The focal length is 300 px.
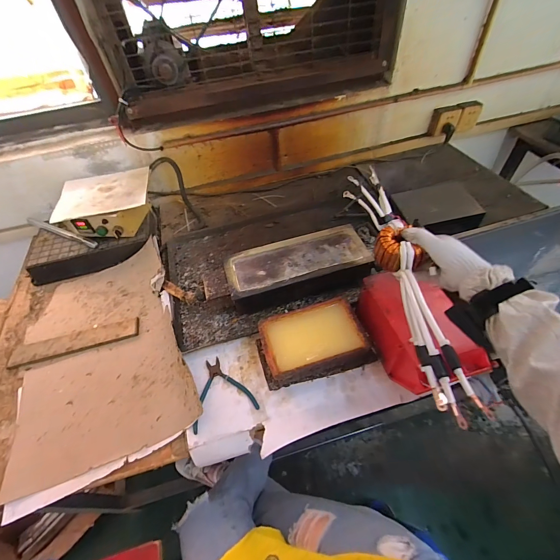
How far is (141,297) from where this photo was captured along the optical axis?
2.646 feet

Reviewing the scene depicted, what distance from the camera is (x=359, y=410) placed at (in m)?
0.563

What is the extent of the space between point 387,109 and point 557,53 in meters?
0.658

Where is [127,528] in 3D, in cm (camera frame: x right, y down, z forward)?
(-58.7, 95.3, 113.6)

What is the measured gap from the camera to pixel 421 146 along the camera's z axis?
3.904ft

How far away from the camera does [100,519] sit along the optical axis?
1119 millimetres

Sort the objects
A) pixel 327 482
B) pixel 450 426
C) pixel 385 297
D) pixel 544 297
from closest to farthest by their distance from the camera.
pixel 544 297 < pixel 385 297 < pixel 327 482 < pixel 450 426

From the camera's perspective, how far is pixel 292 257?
0.717 m

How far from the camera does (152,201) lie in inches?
41.24

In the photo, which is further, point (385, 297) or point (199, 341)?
point (199, 341)

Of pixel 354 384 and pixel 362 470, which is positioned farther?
pixel 362 470

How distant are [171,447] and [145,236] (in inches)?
23.34

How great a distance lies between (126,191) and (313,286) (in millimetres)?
614

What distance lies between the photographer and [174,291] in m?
0.746

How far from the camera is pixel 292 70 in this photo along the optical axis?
89.5cm

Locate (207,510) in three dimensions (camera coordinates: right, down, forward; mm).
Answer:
(-144, 461, 591)

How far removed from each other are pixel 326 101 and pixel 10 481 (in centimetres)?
125.3

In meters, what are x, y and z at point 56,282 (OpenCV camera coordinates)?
(-0.667, 0.008, 0.885)

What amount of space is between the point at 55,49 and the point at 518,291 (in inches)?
46.60

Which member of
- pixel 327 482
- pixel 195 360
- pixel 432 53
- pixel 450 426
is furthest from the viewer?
pixel 450 426

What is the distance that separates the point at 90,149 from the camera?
91.0 cm

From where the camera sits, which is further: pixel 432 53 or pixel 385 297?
pixel 432 53

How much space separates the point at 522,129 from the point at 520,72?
243 millimetres
